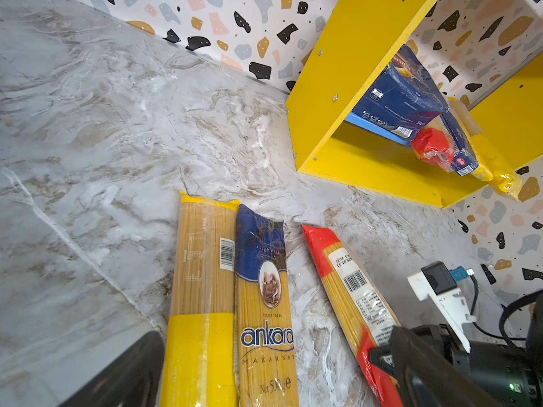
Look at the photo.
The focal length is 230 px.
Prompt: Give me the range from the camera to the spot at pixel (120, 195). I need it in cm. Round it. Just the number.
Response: 30

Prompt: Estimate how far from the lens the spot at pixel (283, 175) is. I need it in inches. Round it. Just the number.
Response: 17

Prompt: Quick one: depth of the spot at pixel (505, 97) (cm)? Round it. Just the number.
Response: 57

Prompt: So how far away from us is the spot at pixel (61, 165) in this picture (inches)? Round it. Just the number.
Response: 11

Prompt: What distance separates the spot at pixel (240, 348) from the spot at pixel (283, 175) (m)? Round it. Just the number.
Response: 0.29

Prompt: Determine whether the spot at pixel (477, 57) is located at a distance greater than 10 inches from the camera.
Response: Yes.

